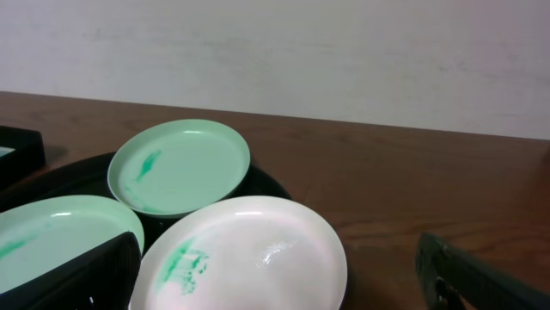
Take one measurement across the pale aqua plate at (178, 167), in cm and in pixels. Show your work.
Actual span ≈ 18.3 cm
Edges: (113, 194), (244, 139)
Apparent span = √((244 − 113)² + (194 − 139)²) = 142 px
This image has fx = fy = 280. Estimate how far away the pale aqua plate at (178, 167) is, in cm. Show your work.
Distance = focal length × actual span ÷ apparent span = 280 × 18.3 ÷ 142 = 36.1 cm
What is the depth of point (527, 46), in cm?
50.0
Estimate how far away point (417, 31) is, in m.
0.505
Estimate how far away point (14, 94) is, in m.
0.635
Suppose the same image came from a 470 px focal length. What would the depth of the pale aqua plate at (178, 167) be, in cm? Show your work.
Distance = focal length × actual span ÷ apparent span = 470 × 18.3 ÷ 142 = 60.6 cm
